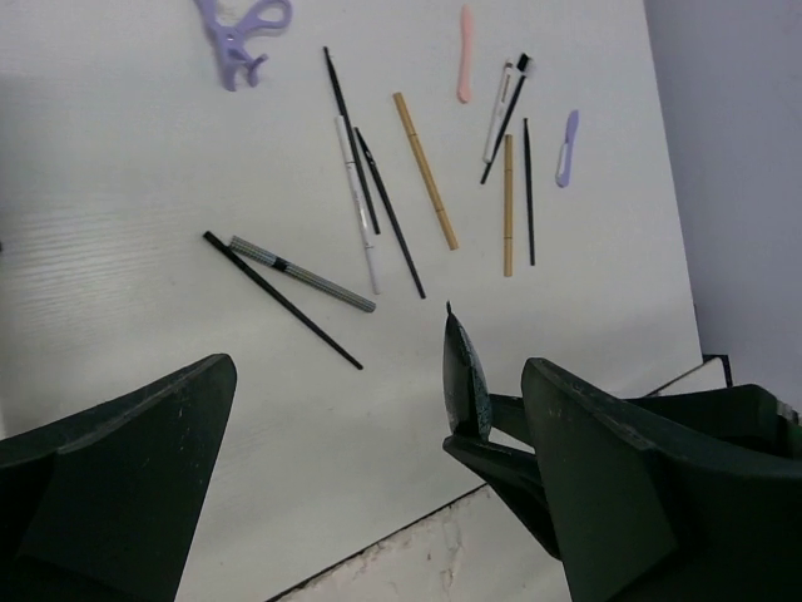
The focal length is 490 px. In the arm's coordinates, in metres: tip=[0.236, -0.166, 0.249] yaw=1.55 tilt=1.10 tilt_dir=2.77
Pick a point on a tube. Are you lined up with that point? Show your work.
Tube: pixel (466, 376)
Spot straight below the gripper: (202, 362)
Error right in the image ≈ 0.061 m
Error up in the image ≈ -0.006 m
Image right, in the arm's axes = (cos(yaw), sin(yaw)) = (cos(1.55), sin(1.55)) = (0.021, 1.000)
Image up, in the arm's axes = (-sin(yaw), cos(yaw)) = (-1.000, 0.021)
Move = error right × image right + error up × image up = 0.061 × (0.021, 1.000) + (-0.006) × (-1.000, 0.021) = (0.007, 0.061) m
Target = tip + move = (0.236, -0.166) + (0.007, 0.061) = (0.243, -0.105) m
Length of the move = √(0.007² + 0.061²) = 0.061 m
Lined up (within 0.02 m)? 0.061 ≥ 0.02, so no
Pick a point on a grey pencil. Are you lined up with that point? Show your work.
Grey pencil: pixel (301, 274)
Spot straight below the gripper: (202, 362)
Error right in the image ≈ 0.067 m
Error up in the image ≈ 0.067 m
Image right, in the arm's axes = (cos(yaw), sin(yaw)) = (cos(1.55), sin(1.55)) = (0.021, 1.000)
Image up, in the arm's axes = (-sin(yaw), cos(yaw)) = (-1.000, 0.021)
Move = error right × image right + error up × image up = 0.067 × (0.021, 1.000) + 0.067 × (-1.000, 0.021) = (-0.066, 0.068) m
Target = tip + move = (0.236, -0.166) + (-0.066, 0.068) = (0.170, -0.098) m
Length of the move = √((-0.066)² + 0.068²) = 0.095 m
Lined up (within 0.02 m)? 0.095 ≥ 0.02, so no
